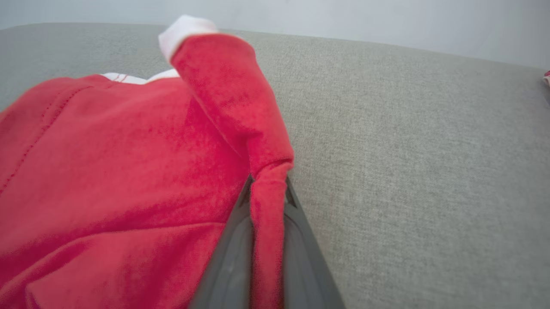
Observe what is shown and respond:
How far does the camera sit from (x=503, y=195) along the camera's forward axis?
11.6cm

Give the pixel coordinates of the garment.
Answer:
(128, 171)

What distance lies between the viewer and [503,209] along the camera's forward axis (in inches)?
4.40

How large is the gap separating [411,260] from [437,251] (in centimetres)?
1.5

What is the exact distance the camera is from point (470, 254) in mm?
100

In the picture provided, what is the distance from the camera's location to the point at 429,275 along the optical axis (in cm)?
9.6

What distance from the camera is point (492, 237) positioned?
103mm

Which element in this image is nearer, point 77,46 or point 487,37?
point 77,46

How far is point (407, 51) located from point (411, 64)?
0.113 ft

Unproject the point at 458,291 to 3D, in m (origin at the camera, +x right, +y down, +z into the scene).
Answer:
(0.083, 0.055, 0.092)

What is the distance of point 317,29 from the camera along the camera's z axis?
0.381 m

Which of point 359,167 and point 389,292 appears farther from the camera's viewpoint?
point 359,167

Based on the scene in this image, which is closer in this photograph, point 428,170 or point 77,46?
point 428,170

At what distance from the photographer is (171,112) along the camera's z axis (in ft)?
0.417

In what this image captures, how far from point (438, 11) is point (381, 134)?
13.24 inches

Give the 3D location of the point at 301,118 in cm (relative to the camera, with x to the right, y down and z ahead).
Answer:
(1.9, -3.8, 15.4)

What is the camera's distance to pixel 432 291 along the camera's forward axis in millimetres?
92

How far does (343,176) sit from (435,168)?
2.28 inches
